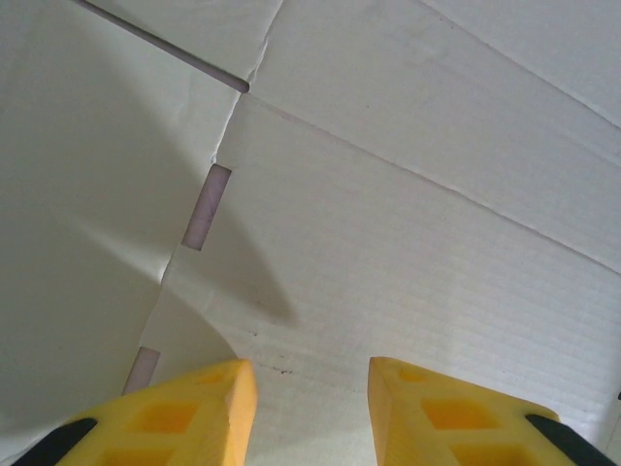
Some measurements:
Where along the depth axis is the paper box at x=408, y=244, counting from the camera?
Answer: 0.103 metres
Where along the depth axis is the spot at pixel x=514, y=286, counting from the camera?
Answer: 0.114 metres
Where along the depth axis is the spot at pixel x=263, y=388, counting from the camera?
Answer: 0.095 metres
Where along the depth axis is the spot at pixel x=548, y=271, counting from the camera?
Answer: 0.117 metres
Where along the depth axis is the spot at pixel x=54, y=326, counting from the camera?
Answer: 0.082 metres
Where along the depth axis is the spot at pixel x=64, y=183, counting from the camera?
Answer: 0.080 metres
